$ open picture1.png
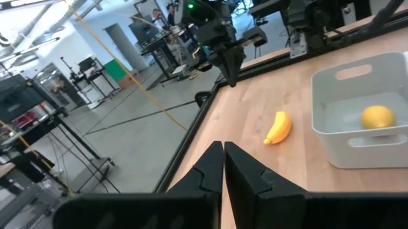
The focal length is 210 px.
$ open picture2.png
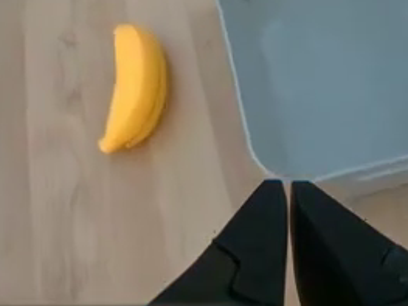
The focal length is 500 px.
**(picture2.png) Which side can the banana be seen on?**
left

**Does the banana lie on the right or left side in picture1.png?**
right

